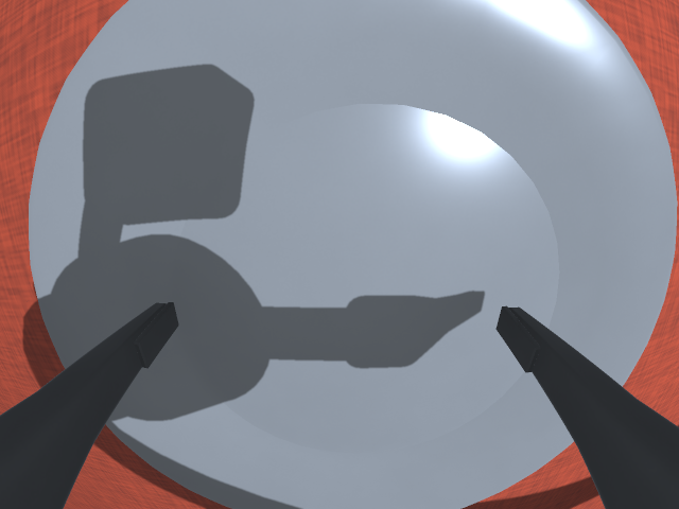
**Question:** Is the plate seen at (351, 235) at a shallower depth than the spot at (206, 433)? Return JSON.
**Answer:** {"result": true}

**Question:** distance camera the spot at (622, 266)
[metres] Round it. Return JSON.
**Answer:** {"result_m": 0.10}

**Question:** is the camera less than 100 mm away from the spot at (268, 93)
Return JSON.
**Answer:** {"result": true}

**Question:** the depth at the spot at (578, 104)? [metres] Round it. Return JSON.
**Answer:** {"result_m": 0.08}

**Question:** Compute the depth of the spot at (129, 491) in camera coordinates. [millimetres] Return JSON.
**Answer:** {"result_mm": 178}

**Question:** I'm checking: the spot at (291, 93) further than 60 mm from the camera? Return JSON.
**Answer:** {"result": true}

